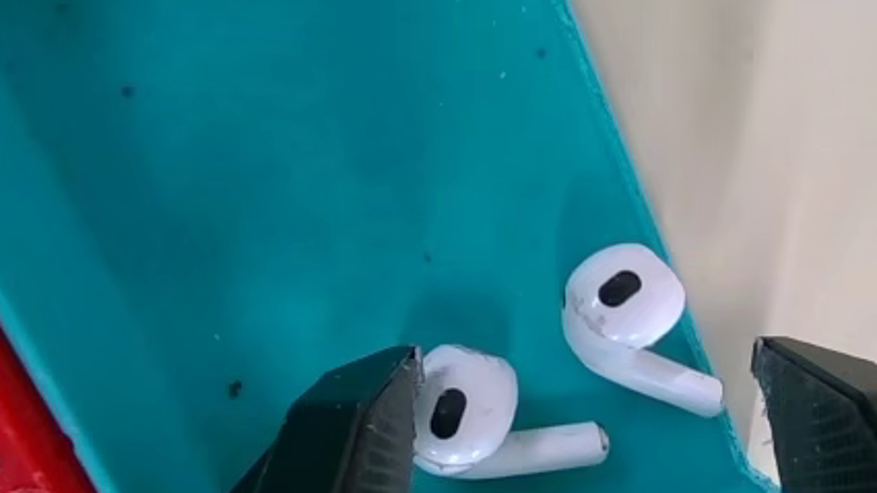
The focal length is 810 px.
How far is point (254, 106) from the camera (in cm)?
11.8
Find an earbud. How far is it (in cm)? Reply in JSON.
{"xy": [622, 296], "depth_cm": 12.2}
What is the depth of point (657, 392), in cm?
12.9
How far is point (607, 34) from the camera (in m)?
0.13
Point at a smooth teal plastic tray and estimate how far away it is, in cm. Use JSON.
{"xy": [254, 120], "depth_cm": 11.8}
